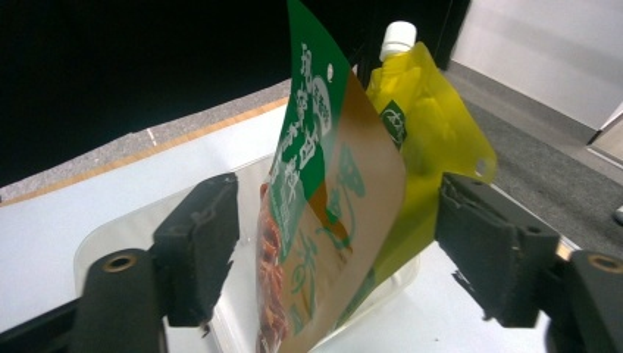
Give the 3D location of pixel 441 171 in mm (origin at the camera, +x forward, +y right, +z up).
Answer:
(143, 59, 2)

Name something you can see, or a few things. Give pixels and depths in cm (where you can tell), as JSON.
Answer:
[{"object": "yellow pouch", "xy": [422, 133], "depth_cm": 16.1}, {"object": "green pouch", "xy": [323, 221]}]

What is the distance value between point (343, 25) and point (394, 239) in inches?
55.19

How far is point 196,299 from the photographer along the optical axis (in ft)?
0.234

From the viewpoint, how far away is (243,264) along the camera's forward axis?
31.4cm

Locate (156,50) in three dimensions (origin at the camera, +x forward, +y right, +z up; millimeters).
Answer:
(1076, -523, 424)

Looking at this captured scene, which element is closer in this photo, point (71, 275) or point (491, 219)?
point (491, 219)

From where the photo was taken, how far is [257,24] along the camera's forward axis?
3.994 ft

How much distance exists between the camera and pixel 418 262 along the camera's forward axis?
1.023 ft

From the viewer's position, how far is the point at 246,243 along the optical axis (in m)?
0.327

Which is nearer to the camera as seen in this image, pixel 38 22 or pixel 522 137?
pixel 38 22

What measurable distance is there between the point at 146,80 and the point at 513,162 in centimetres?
145.5

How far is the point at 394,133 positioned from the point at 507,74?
1.676 metres

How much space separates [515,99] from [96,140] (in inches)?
72.17

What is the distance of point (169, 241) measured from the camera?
6.7 cm

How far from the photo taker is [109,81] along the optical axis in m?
1.057

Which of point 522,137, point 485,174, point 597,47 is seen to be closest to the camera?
point 485,174

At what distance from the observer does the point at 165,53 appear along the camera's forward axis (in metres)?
1.099
